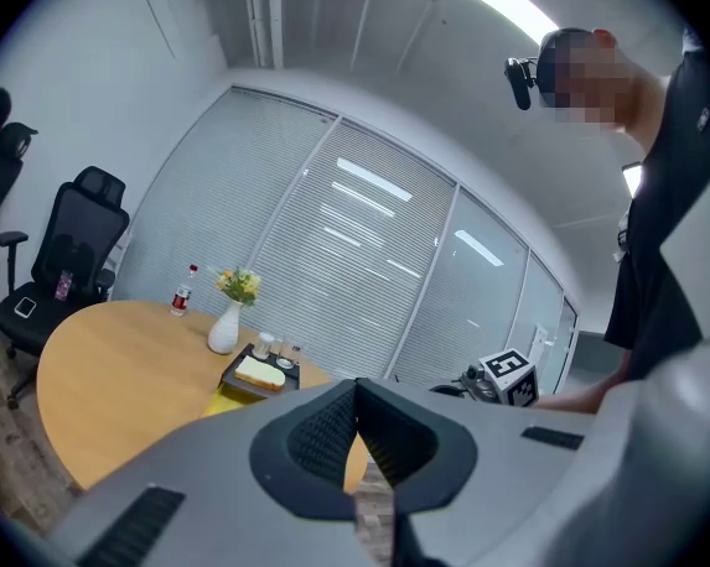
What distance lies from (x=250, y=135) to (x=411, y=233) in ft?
4.59

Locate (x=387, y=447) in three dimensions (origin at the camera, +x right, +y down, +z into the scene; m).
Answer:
(0.017, 0.086, 0.079)

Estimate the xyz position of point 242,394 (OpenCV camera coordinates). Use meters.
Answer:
(-0.295, 0.293, 0.404)

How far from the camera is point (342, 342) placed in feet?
3.79

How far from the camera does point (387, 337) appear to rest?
3.979ft

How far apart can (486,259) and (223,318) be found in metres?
1.83

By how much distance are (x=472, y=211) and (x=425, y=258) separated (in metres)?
0.69

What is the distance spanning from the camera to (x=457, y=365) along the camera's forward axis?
1333 millimetres

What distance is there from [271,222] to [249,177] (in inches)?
14.98

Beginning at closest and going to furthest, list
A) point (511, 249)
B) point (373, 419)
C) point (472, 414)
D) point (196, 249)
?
point (472, 414) → point (373, 419) → point (196, 249) → point (511, 249)

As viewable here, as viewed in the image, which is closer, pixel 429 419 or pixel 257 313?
pixel 429 419

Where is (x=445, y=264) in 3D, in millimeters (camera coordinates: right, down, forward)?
(675, -143, 1318)

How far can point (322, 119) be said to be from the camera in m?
1.17

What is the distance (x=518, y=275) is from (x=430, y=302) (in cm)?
113.0

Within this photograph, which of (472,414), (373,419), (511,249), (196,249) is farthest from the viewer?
(511,249)

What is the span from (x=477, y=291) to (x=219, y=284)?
5.519ft

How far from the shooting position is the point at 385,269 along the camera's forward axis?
122.3cm

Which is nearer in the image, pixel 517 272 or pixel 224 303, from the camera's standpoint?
pixel 224 303

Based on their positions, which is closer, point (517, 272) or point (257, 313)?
point (257, 313)

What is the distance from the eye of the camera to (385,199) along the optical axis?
48.75 inches

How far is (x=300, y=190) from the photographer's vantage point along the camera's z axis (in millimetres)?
1121

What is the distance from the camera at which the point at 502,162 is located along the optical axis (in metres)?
1.54

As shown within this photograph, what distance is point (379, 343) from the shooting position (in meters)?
1.20
